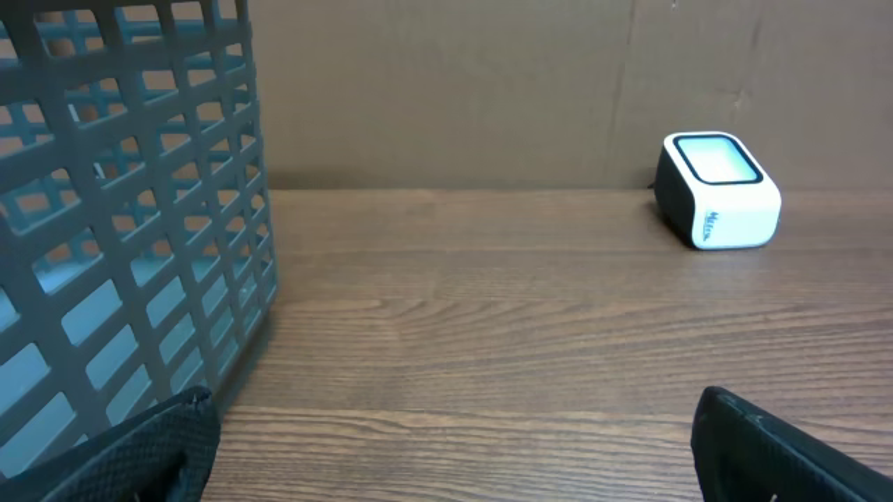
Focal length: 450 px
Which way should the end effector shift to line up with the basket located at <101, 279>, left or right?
left
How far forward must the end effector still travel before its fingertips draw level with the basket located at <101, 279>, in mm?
77
